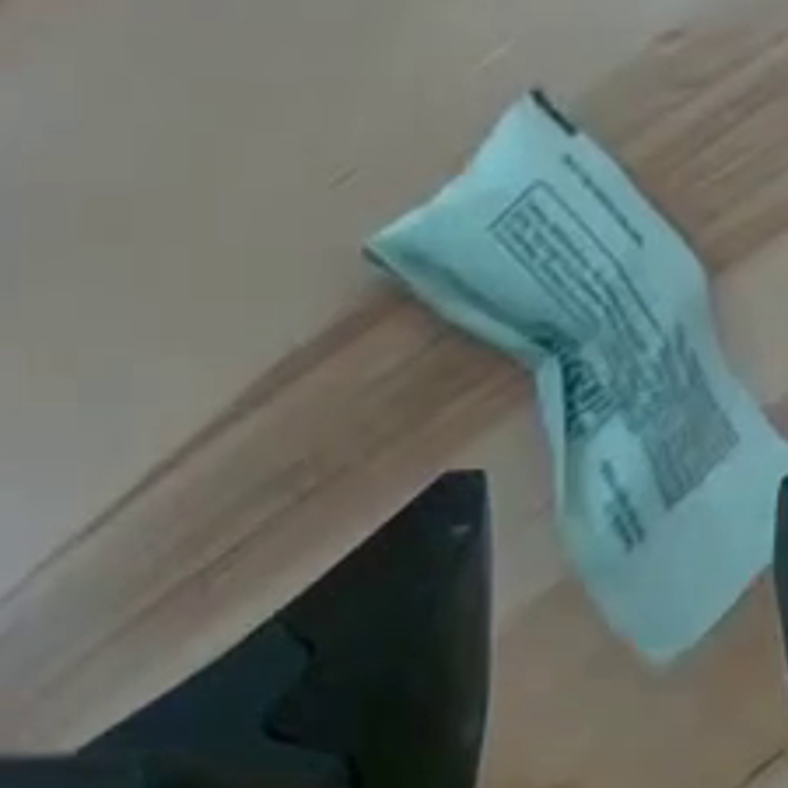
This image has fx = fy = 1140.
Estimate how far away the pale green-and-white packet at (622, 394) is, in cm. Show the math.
Physical size ~ 5.9 cm
Edges: (469, 158), (749, 590)
Size in pixels = sqrt((749 - 469)**2 + (590 - 158)**2) = 515 px
Depth = focal length * physical size / size in pixels = 1140 * 5.9 / 515 = 13.1 cm
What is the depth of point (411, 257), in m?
0.124
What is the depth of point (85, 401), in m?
0.125
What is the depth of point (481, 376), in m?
0.131
